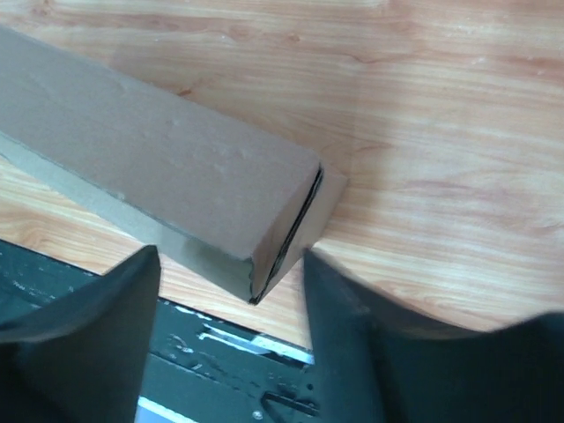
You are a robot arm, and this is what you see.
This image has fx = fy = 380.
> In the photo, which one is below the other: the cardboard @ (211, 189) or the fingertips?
The fingertips
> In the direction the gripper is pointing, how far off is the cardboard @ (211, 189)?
Approximately 2.5 cm
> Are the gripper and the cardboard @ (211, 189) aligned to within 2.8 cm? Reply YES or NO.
YES
